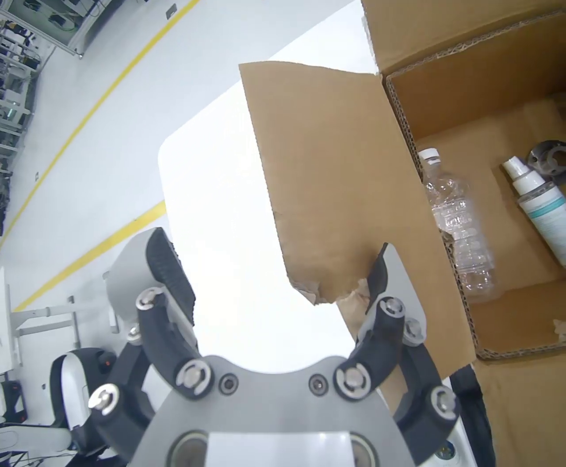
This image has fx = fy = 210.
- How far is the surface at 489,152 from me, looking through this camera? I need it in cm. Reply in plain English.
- The surface at 489,152 is at a depth of 25.3 cm.
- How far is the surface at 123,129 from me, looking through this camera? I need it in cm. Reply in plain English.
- The surface at 123,129 is at a depth of 170.5 cm.
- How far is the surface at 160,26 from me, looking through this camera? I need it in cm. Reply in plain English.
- The surface at 160,26 is at a depth of 160.2 cm.
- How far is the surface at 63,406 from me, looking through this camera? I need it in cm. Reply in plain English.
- The surface at 63,406 is at a depth of 124.1 cm.
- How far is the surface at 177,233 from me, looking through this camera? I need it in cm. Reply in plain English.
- The surface at 177,233 is at a depth of 49.4 cm.
